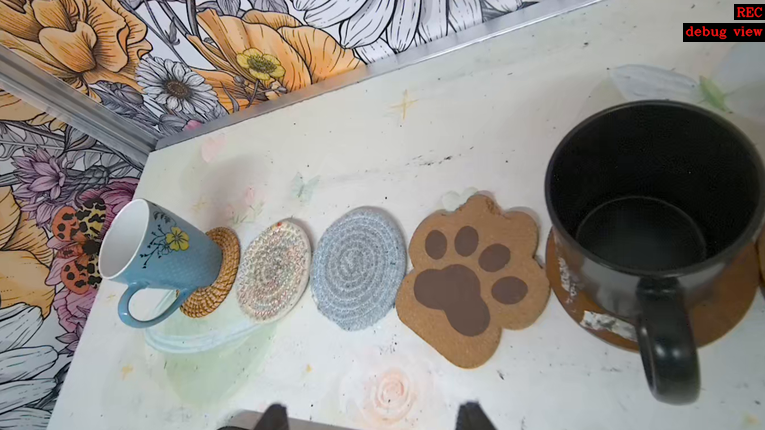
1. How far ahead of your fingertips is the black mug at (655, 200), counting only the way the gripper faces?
6.1 inches
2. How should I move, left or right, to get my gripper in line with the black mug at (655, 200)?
Right
